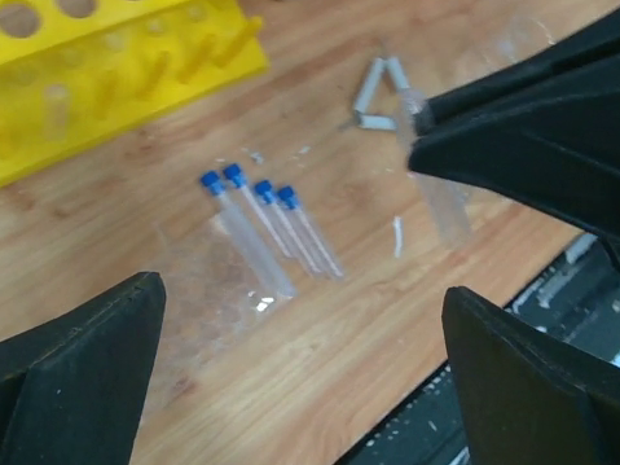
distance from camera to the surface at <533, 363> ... 3.6 in.
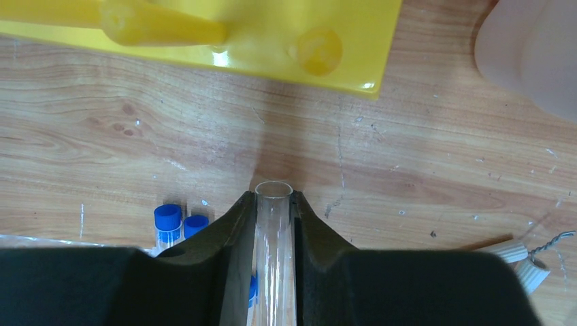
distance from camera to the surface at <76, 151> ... 5.7 in.
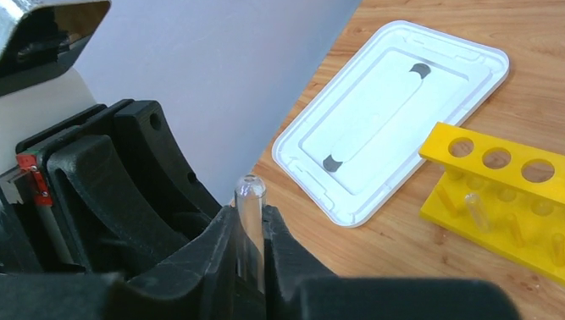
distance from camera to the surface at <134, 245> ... 5.1 in.
